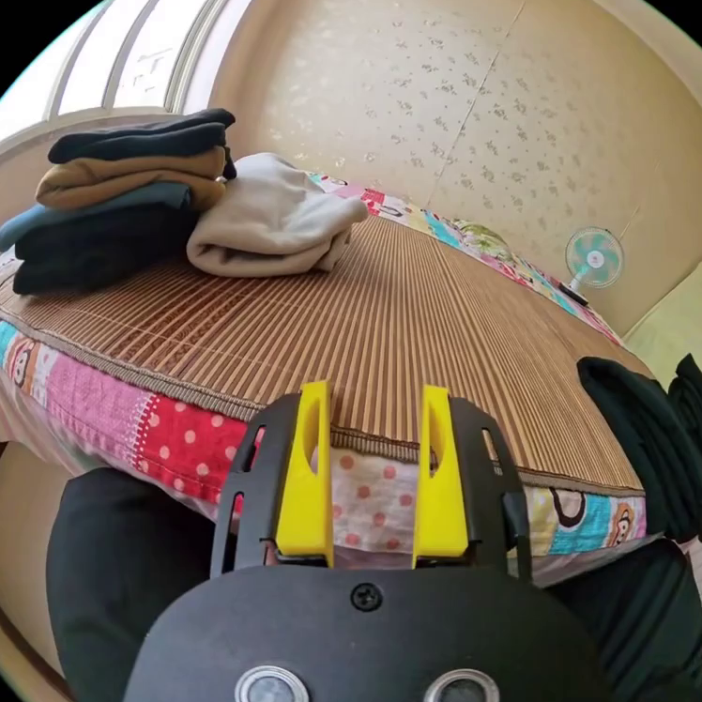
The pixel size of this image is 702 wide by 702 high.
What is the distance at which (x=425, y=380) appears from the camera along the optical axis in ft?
0.91

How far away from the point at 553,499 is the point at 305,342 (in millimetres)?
318

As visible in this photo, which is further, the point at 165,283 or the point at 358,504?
the point at 165,283

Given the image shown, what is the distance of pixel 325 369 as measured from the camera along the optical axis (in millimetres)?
251

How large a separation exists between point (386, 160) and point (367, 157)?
0.12 metres

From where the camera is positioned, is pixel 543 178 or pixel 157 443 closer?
pixel 157 443

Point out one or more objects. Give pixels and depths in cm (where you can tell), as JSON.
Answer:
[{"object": "bed", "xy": [394, 317]}, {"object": "fan", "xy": [593, 259], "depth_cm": 124.5}]

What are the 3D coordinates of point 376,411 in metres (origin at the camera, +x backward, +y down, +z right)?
(-0.223, 0.052, 0.022)

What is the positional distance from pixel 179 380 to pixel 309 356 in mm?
121

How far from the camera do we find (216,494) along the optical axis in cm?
16.0

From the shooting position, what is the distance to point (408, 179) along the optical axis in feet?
5.08

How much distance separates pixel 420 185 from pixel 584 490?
1.85 meters

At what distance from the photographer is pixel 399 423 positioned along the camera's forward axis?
21.8 centimetres

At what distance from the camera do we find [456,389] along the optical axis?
28.0cm

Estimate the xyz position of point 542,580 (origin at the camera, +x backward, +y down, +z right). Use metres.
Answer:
(-0.190, 0.284, 0.240)

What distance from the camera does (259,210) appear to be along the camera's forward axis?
15.29 inches

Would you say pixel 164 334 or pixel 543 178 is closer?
pixel 164 334

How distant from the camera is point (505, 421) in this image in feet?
0.85
